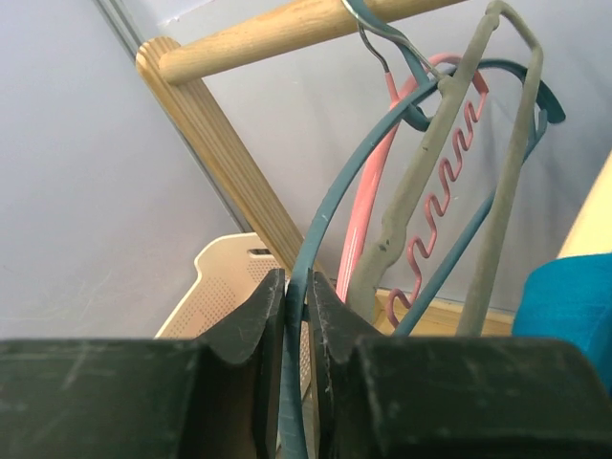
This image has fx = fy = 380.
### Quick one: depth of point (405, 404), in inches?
about 1.2in

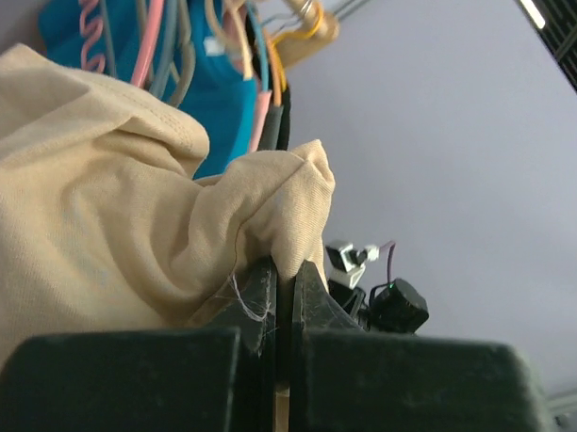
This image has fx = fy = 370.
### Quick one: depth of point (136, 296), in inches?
about 5.1in

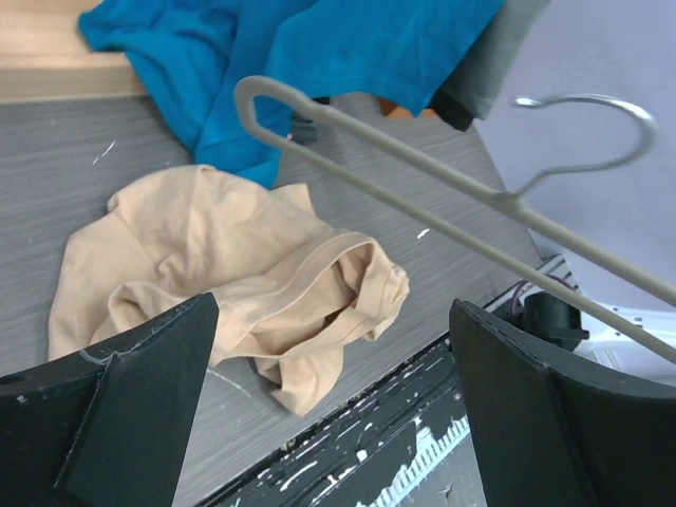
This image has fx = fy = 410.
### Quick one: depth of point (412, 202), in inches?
about 26.5in

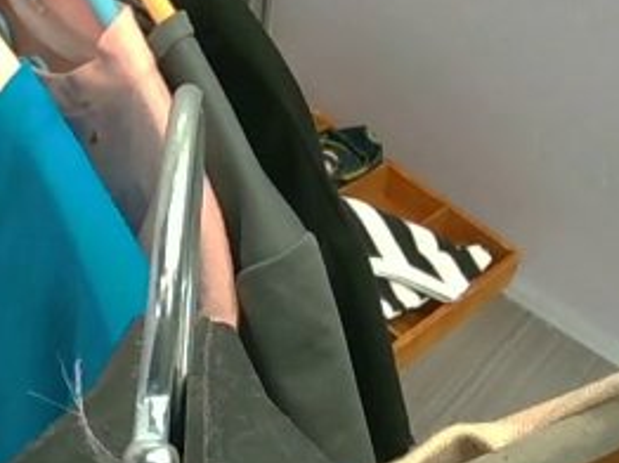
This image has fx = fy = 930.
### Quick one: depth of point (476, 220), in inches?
about 38.5in

